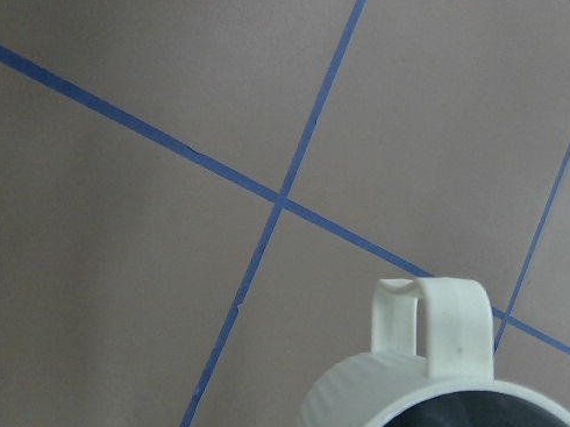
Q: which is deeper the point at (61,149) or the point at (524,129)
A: The point at (524,129) is further away.
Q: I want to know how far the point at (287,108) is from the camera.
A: 48.9 cm from the camera.
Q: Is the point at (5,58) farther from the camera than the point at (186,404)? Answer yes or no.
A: no
